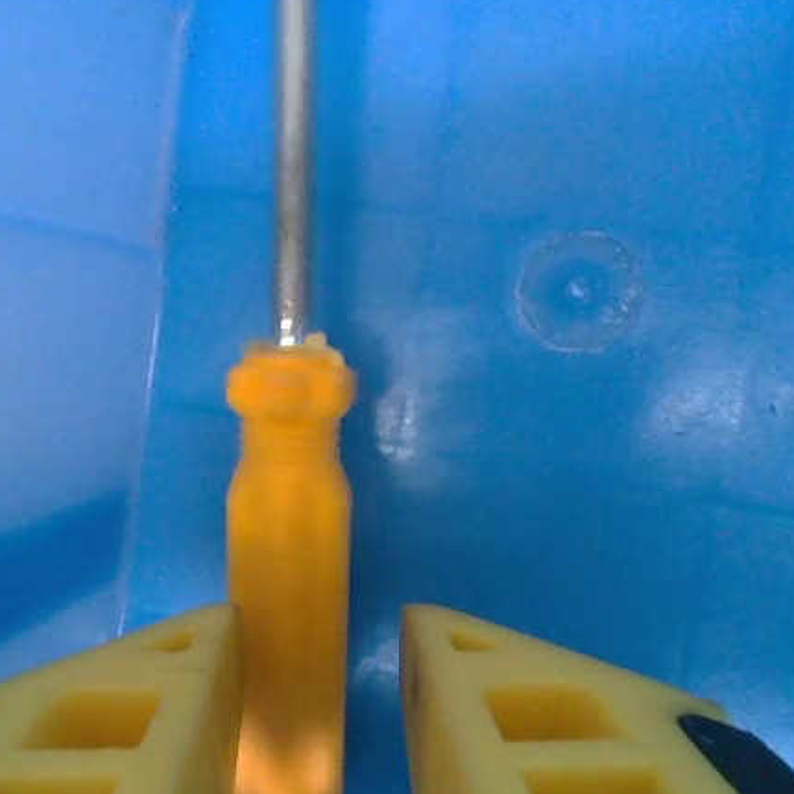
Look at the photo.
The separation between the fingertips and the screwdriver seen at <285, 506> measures 20 millimetres.
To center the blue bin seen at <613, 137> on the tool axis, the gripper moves 39 millimetres right and 58 millimetres up.
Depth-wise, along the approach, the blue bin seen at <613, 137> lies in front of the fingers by 31 millimetres.
